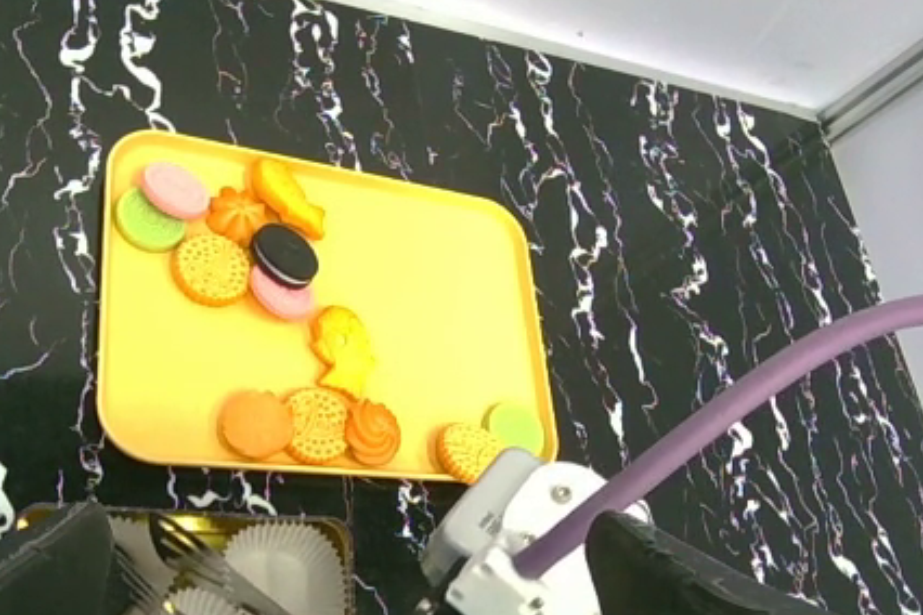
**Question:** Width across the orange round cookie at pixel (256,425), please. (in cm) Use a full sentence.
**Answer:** A gripper closing on the orange round cookie at pixel (256,425) needs an opening of about 4.2 centimetres.

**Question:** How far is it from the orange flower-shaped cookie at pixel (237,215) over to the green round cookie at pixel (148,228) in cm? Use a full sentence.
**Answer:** From the orange flower-shaped cookie at pixel (237,215) to the green round cookie at pixel (148,228) it is 5.8 centimetres.

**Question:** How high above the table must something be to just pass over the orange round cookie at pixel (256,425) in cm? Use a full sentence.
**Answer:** Measured up from the table, the highest point of the orange round cookie at pixel (256,425) is at 2.4 centimetres.

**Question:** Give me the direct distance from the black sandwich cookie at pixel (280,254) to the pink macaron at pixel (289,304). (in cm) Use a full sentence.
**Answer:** The Euclidean distance from the black sandwich cookie at pixel (280,254) to the pink macaron at pixel (289,304) measures 3.3 centimetres.

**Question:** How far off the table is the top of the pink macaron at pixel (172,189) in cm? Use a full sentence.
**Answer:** Measured up from the table, the highest point of the pink macaron at pixel (172,189) is at 1.8 centimetres.

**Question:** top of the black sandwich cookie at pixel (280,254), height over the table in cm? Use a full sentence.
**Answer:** Measured up from the table, the highest point of the black sandwich cookie at pixel (280,254) is at 2.5 centimetres.

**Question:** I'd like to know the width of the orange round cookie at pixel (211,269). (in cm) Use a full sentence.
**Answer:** The estimated width of the orange round cookie at pixel (211,269) is 4.6 centimetres.

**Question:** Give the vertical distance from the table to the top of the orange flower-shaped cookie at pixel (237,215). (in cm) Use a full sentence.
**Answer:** The top of the orange flower-shaped cookie at pixel (237,215) is 1.5 centimetres above the table.

